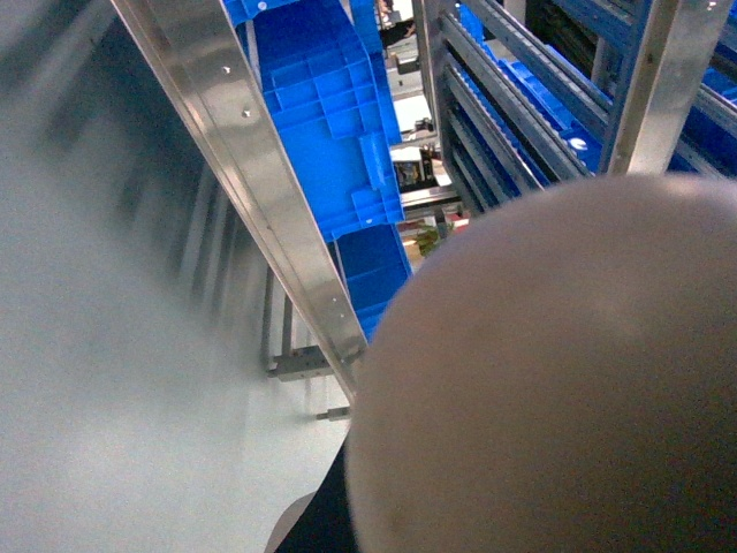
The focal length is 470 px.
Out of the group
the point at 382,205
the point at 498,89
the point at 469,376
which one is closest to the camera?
the point at 469,376

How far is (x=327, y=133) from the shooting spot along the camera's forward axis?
0.667 metres

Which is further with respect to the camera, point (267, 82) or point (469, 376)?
point (267, 82)

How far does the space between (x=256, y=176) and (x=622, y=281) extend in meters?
0.608

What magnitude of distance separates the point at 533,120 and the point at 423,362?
3.236 ft

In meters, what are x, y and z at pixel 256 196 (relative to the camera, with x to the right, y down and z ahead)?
(-0.172, -0.131, 0.640)

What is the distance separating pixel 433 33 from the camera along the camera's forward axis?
1253mm

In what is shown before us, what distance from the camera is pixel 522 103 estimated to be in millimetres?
987

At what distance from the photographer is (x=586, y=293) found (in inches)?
2.52

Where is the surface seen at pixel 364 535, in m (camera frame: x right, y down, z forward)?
(-0.003, 0.040, 0.075)

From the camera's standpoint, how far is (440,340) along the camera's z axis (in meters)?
0.071

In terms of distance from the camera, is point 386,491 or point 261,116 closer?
point 386,491

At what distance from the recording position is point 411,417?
7.0 cm

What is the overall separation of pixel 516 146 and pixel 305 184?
657mm

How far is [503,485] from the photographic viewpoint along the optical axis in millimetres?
60

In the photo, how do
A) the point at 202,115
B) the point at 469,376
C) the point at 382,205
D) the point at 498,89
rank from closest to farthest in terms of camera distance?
the point at 469,376 → the point at 202,115 → the point at 382,205 → the point at 498,89

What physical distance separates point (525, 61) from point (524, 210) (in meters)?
1.006

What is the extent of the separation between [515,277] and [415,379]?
0.072ft

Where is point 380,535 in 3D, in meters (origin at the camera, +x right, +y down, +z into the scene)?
(0.000, 0.038, 0.071)

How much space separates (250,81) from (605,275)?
54.9cm

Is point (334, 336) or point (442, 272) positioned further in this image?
point (334, 336)

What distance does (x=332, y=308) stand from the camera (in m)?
0.859

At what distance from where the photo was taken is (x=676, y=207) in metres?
0.068
